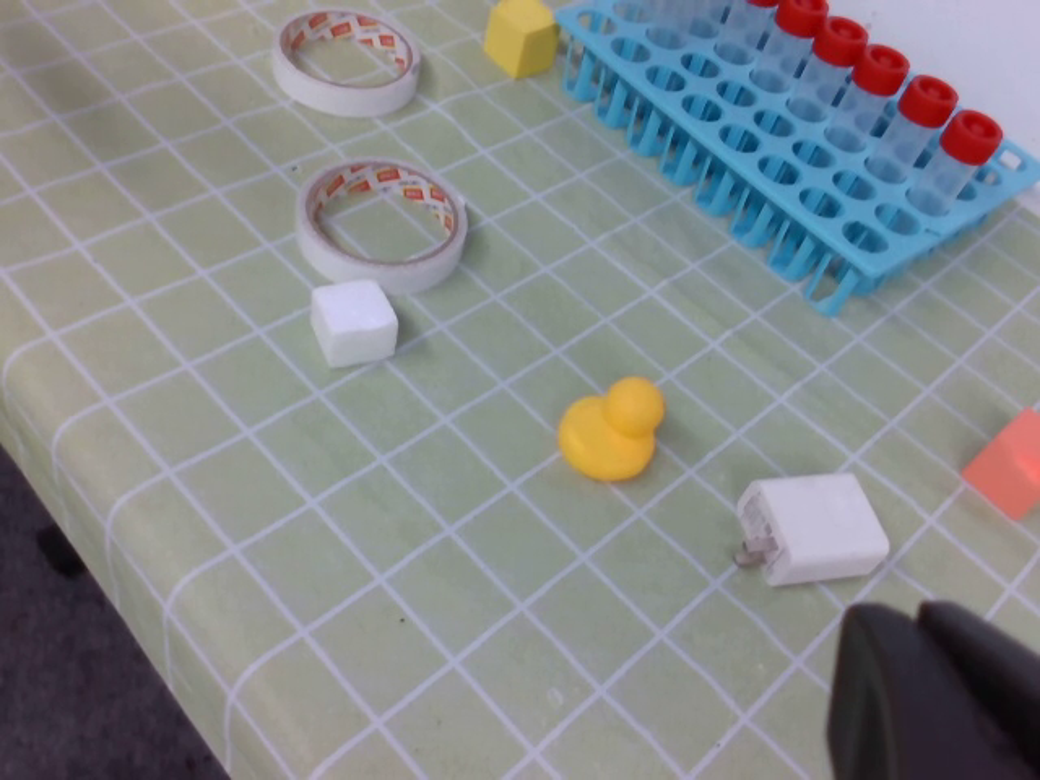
Query: How wide should I open the fingers to get around the white charger at pixel column 810, row 528? A rough figure will do.
Result: 0.06 meters
Query: What depth would a depth sensor at the camera report for the yellow duck at pixel column 608, row 429? A rough figure will do.
Result: 0.46 meters
Query: Could you check which is nearer to the camera, the white charger at pixel column 810, row 528 or the tape roll at pixel column 333, row 98?
Result: The white charger
Query: Hey, how wide's the yellow duck at pixel column 608, row 429? A rough figure will do.
Result: 0.05 meters
Query: In this picture, how far from the camera is the test tube at pixel column 972, row 137? A rough figure will do.
Result: 0.55 meters
